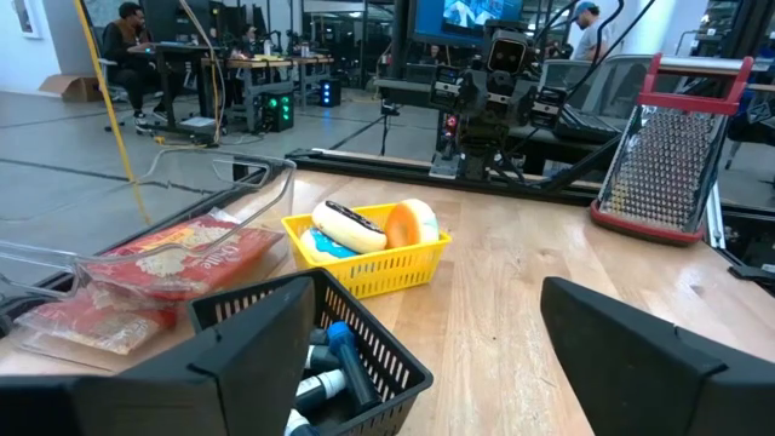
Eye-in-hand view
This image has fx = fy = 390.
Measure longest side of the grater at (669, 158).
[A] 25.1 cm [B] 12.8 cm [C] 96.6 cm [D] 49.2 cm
A
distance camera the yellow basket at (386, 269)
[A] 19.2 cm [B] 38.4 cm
B
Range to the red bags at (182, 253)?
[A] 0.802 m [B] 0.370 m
B
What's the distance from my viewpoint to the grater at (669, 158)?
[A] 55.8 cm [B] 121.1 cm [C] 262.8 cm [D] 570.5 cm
A
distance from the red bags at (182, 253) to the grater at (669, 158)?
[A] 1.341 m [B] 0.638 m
B
